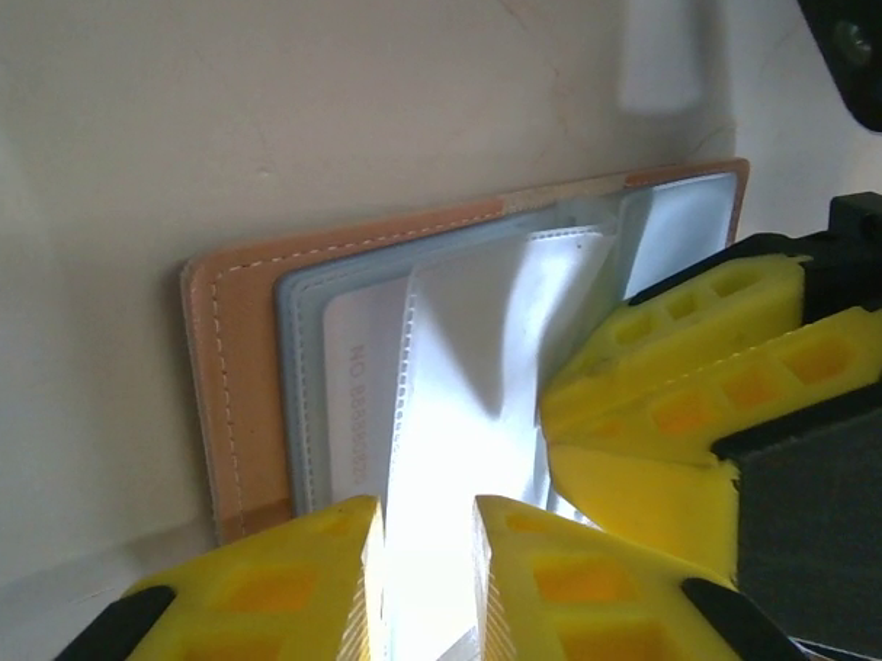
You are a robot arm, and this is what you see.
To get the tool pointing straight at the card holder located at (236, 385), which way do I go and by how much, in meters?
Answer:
left by 0.028, up by 0.026
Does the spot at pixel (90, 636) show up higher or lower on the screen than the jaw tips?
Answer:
lower
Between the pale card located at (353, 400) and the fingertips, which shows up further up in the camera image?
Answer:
the pale card located at (353, 400)
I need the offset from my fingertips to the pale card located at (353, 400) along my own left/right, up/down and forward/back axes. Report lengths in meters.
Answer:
left by 0.012, up by 0.018, forward by 0.009
